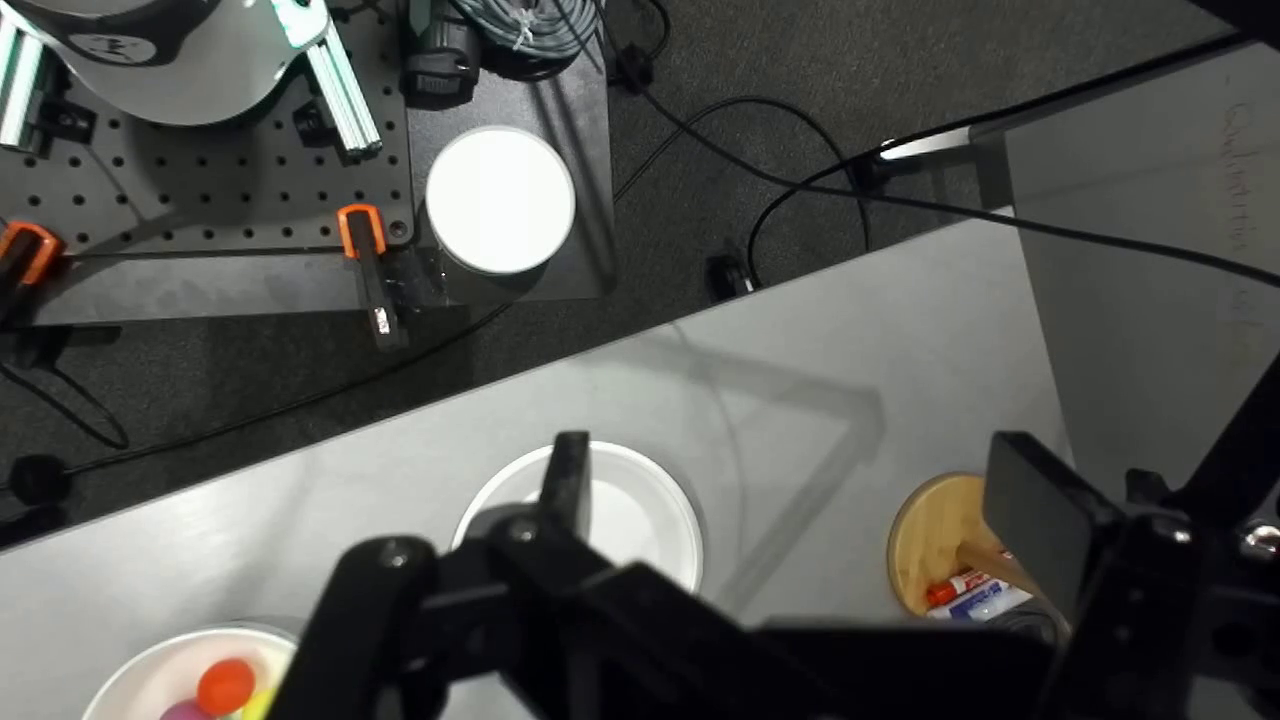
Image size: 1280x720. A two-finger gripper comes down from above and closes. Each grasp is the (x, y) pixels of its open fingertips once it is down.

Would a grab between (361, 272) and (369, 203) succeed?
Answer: No

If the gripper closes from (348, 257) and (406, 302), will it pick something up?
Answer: No

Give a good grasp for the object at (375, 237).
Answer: [[350, 281], [401, 272]]

